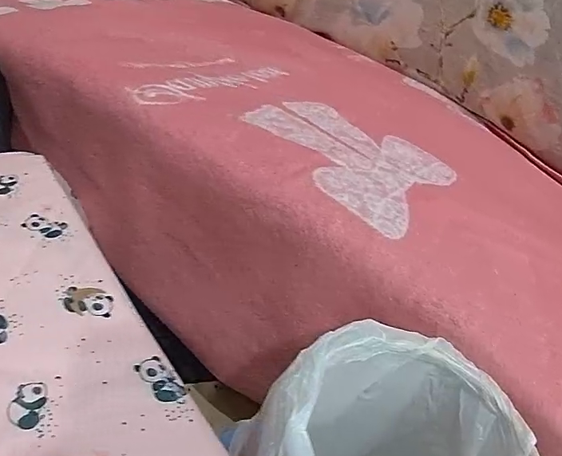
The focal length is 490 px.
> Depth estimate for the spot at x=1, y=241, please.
0.333 meters
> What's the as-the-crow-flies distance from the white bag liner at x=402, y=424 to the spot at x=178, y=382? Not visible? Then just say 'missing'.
0.239 meters
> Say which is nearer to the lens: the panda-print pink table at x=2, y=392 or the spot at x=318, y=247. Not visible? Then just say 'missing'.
the panda-print pink table at x=2, y=392
